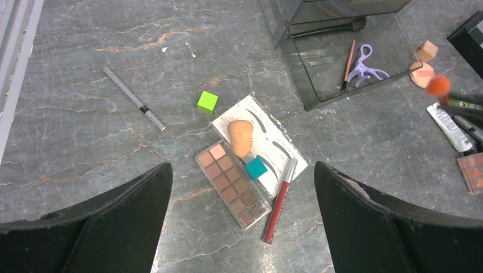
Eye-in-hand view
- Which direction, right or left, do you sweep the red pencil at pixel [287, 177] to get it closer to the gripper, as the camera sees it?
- left
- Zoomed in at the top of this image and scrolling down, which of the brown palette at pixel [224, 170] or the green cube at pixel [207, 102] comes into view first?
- the green cube
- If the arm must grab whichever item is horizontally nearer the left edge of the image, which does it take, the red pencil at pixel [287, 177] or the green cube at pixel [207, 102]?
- the green cube
